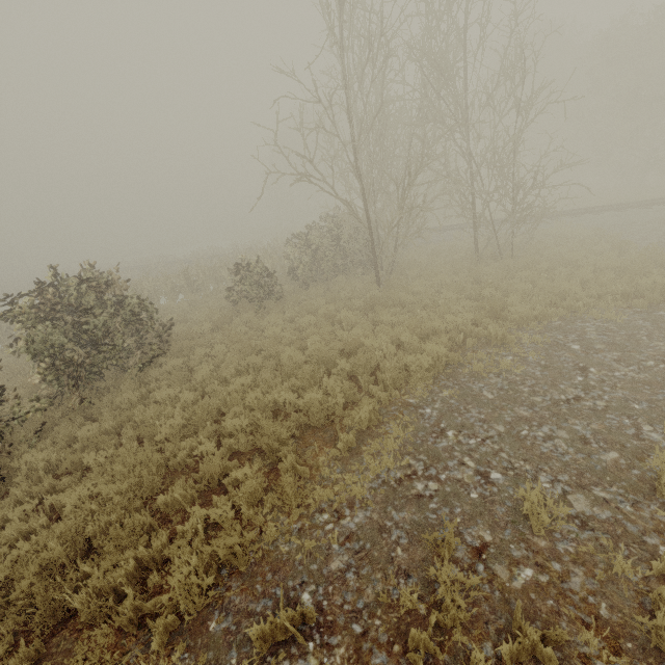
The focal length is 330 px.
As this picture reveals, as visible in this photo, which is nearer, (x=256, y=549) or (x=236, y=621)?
(x=236, y=621)

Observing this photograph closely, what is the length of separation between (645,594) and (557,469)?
5.34ft

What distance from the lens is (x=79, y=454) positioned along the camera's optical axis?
20.9 feet

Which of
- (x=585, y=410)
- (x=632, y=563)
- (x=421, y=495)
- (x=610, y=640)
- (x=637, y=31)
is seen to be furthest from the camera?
(x=637, y=31)

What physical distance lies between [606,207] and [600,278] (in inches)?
550

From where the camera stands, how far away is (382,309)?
1085 centimetres

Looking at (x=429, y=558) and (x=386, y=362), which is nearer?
(x=429, y=558)

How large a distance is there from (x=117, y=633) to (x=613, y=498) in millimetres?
6226

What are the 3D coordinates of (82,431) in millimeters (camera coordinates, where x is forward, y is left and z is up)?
(7324, 5505, -2186)

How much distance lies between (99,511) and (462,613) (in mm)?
5318

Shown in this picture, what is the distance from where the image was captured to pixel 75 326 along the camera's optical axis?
30.1ft

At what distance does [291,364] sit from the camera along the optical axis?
8.59 m

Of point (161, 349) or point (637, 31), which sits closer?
point (161, 349)

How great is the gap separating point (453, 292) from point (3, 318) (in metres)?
12.8

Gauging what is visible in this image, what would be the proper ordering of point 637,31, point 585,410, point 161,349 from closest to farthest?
1. point 585,410
2. point 161,349
3. point 637,31

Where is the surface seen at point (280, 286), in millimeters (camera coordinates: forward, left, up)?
(14312, 2259, 1990)

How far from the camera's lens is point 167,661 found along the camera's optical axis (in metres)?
3.49

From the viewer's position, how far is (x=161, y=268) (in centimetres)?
2847

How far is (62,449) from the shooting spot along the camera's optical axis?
7.22 meters

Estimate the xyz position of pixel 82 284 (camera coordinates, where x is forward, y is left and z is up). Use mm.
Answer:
(8812, 6623, 1281)

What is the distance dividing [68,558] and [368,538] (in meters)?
3.94

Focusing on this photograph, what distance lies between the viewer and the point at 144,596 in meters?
4.08

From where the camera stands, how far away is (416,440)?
5828 mm
